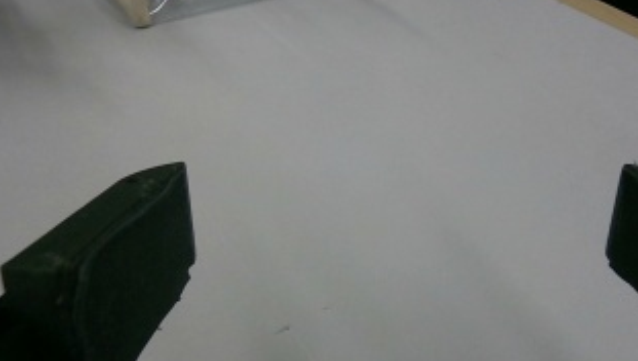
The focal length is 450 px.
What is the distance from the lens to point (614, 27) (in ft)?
1.181

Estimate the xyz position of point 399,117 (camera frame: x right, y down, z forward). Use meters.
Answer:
(0.050, -0.039, 0.270)

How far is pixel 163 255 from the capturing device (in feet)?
0.259

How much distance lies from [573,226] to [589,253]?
0.016m

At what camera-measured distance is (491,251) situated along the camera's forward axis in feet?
0.674

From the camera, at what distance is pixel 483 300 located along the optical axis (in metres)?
0.189

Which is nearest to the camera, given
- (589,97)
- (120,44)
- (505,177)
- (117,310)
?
(117,310)

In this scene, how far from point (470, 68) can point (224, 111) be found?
0.175m

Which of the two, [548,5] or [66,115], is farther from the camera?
[548,5]

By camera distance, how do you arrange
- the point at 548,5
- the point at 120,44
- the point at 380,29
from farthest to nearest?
the point at 548,5 → the point at 380,29 → the point at 120,44

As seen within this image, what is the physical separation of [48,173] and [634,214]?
0.247 m

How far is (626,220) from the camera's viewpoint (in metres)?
0.081

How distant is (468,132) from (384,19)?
5.60 inches

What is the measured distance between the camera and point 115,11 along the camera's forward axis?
0.345 metres

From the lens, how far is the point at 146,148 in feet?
0.810

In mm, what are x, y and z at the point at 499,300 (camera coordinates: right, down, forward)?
(79, 52, 189)

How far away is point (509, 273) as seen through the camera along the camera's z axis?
198mm

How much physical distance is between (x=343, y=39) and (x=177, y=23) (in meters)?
0.125

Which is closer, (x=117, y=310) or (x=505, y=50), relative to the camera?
(x=117, y=310)

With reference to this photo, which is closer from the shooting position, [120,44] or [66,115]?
[66,115]

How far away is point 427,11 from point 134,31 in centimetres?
23.1

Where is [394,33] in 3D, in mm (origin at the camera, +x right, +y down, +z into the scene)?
(60, -115, 339)

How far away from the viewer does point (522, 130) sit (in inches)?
10.43
